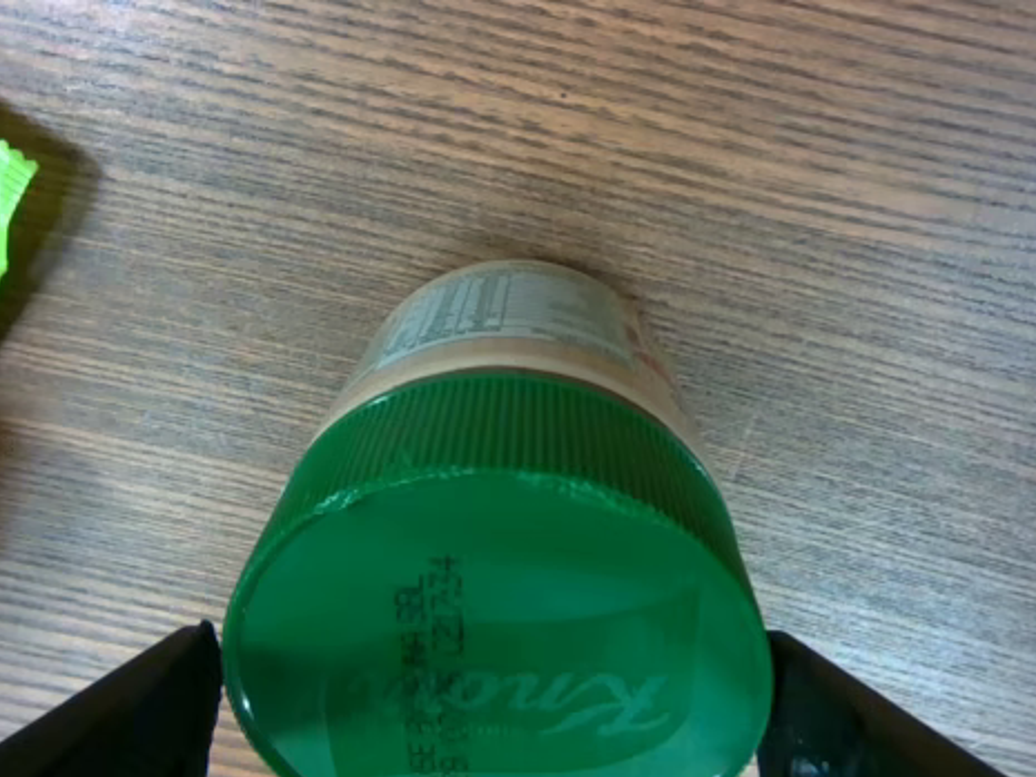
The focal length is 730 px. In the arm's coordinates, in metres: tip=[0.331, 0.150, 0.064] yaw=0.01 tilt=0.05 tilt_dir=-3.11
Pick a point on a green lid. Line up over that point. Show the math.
Green lid: pixel (493, 624)
Where the gripper would land: (481, 663)
Error right in the image ≈ 0.002 m
Error up in the image ≈ 0.015 m
Image right, in the arm's axes = (cos(yaw), sin(yaw)) = (cos(0.01), sin(0.01)) = (1.000, 0.010)
Image up, in the arm's axes = (-sin(yaw), cos(yaw)) = (-0.010, 1.000)
Move = error right × image right + error up × image up = 0.002 × (1.000, 0.010) + 0.015 × (-0.010, 1.000) = (0.002, 0.015) m
Goal = tip + move = (0.331, 0.150) + (0.002, 0.015) = (0.333, 0.165) m
Length of the move = √(0.002² + 0.015²) = 0.015 m
Lined up before moving (within 0.02 m)? 0.015 < 0.02, so yes
